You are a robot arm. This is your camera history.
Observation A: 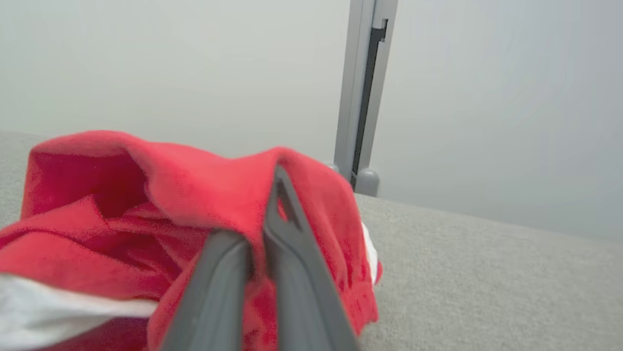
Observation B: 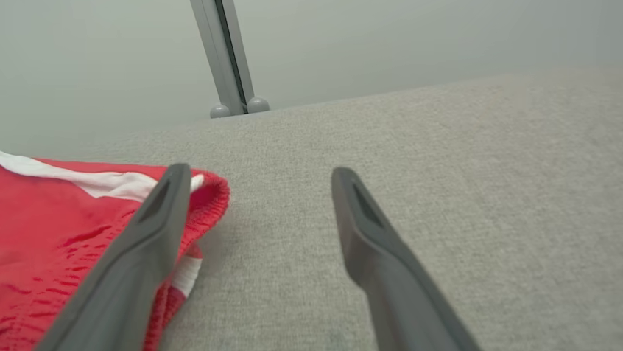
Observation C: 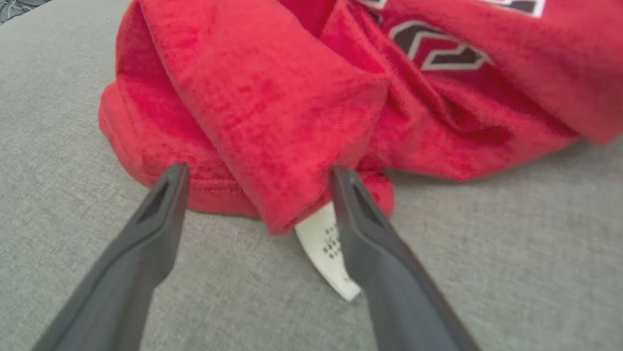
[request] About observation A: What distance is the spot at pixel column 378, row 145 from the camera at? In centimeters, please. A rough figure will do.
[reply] The depth at the spot at pixel column 378, row 145 is 64 cm.
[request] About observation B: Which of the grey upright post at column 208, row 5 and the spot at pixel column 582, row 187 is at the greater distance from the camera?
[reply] Of the grey upright post at column 208, row 5 and the spot at pixel column 582, row 187, the more distant from the viewpoint is the grey upright post at column 208, row 5.
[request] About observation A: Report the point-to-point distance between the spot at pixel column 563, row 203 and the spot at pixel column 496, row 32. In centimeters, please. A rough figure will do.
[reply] The actual distance between the spot at pixel column 563, row 203 and the spot at pixel column 496, row 32 is close to 29 cm.
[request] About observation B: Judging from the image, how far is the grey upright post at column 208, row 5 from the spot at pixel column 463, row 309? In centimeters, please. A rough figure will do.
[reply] The actual distance between the grey upright post at column 208, row 5 and the spot at pixel column 463, row 309 is close to 53 cm.
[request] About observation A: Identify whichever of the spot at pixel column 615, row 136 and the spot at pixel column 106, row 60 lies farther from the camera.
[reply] Looking at the spot at pixel column 615, row 136 and the spot at pixel column 106, row 60, the one further back is the spot at pixel column 106, row 60.
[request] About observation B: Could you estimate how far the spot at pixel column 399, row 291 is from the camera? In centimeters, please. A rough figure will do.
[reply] The camera is separated from the spot at pixel column 399, row 291 by 8 cm.
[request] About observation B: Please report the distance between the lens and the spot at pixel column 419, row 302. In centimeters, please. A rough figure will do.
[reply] In camera coordinates, the spot at pixel column 419, row 302 has a depth of 7 cm.
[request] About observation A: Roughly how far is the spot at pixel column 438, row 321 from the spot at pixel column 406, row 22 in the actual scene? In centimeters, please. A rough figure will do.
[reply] The spot at pixel column 438, row 321 and the spot at pixel column 406, row 22 sit about 44 cm from each other.
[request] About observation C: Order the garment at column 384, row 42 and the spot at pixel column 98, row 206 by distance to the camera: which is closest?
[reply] Of the garment at column 384, row 42 and the spot at pixel column 98, row 206, the shallower in depth is the garment at column 384, row 42.
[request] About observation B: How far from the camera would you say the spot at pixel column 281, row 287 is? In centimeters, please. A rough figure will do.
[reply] Measured from the camera, the spot at pixel column 281, row 287 is 18 cm away.
